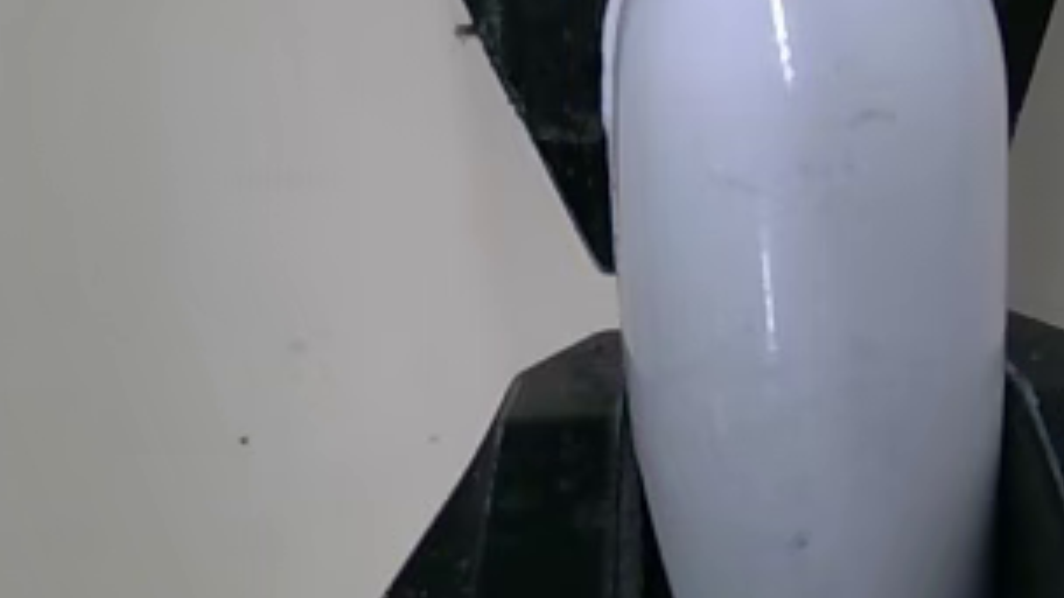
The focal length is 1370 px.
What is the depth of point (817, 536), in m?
0.067
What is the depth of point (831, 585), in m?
0.068
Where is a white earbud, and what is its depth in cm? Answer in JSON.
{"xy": [799, 43], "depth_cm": 6.7}
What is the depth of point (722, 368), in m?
0.068
